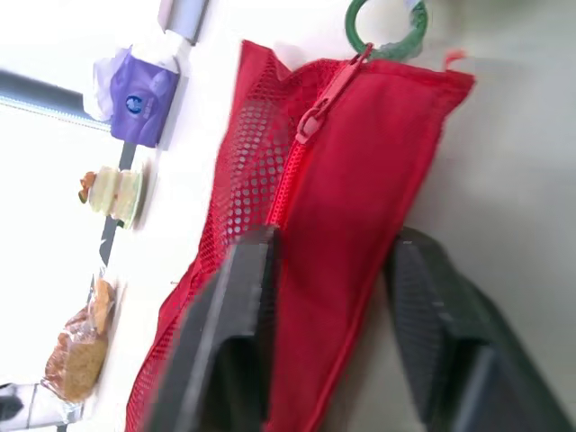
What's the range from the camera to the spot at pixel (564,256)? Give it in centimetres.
The depth is 7.0 centimetres.
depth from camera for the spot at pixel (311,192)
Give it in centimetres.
I'd say 9.7 centimetres.
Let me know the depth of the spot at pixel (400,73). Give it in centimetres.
It's roughly 9.2 centimetres from the lens.
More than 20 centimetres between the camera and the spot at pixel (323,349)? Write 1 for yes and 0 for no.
0
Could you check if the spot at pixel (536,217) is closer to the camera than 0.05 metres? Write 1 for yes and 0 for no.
0
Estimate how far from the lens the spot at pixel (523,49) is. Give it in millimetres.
I'd estimate 82 millimetres.
